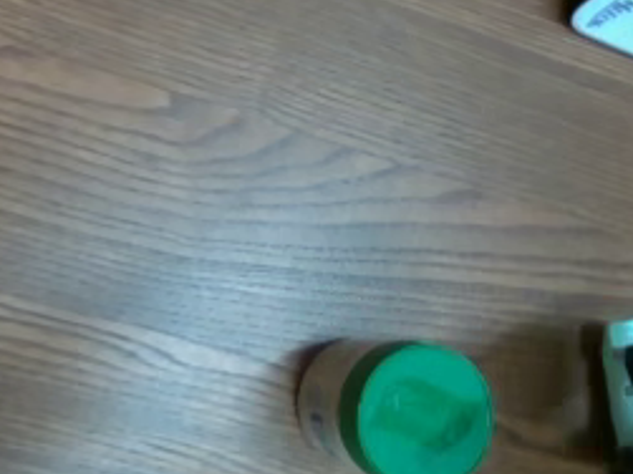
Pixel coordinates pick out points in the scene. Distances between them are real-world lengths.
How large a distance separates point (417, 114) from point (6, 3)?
0.749ft

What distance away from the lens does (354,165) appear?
0.456 meters

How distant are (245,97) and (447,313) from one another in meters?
0.164

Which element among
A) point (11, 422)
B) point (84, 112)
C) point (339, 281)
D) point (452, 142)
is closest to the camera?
point (11, 422)

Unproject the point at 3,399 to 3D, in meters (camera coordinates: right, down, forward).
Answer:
(-0.152, 0.079, 0.383)

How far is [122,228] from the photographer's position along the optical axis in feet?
1.346

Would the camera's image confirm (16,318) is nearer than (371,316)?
Yes

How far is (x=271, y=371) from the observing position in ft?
1.403

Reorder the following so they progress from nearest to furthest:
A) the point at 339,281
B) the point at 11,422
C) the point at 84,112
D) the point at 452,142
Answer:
the point at 11,422
the point at 84,112
the point at 339,281
the point at 452,142

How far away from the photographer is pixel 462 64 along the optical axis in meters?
0.484

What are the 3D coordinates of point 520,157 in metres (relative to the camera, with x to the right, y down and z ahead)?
(0.117, -0.046, 0.490)

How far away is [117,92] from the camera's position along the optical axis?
1.368 feet

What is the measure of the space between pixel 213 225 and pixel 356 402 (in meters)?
0.127

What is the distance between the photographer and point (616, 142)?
0.513m

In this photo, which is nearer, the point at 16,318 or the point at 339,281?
the point at 16,318

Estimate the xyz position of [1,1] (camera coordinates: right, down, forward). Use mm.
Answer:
(-159, -119, 402)

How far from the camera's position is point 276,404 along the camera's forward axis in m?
0.427

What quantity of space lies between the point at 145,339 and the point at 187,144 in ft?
0.338

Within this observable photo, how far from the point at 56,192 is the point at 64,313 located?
6.1 cm

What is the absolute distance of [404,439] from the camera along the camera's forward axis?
1.170 ft

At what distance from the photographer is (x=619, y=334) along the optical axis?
0.465 meters

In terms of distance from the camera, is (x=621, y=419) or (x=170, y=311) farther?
(x=621, y=419)

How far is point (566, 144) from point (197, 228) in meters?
0.228
